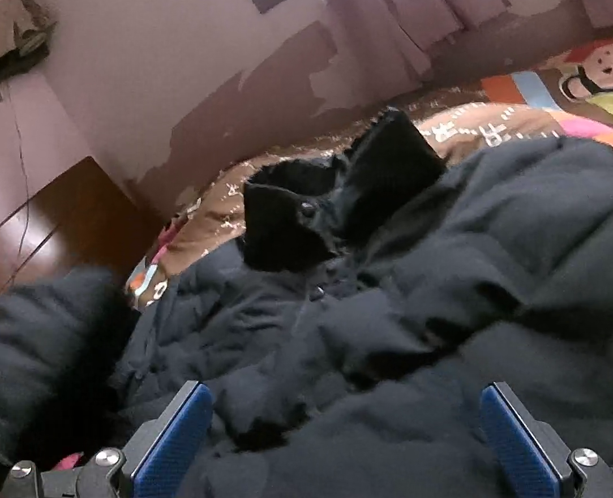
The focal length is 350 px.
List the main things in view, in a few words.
Dark puffy jacket, patterned bedding, wall, curtain, brown wooden panel, gripper fingers

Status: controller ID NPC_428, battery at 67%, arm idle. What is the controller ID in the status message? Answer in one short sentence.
The controller ID is NPC_428.

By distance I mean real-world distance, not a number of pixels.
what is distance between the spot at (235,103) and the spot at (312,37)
323 mm.

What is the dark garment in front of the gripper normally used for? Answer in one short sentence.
It is worn over other clothes to keep a person warm.

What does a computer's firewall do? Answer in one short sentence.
It filters network traffic to block unwanted connections.

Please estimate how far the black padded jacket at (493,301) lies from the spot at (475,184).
122 mm.

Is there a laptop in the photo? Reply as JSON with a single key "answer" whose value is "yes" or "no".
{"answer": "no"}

